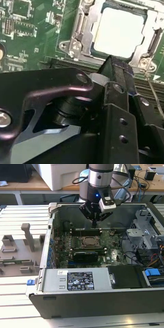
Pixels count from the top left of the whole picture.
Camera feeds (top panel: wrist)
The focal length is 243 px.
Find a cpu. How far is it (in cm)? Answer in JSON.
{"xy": [119, 32], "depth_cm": 23.0}
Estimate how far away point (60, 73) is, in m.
0.110
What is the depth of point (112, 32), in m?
0.230
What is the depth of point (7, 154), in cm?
7.4
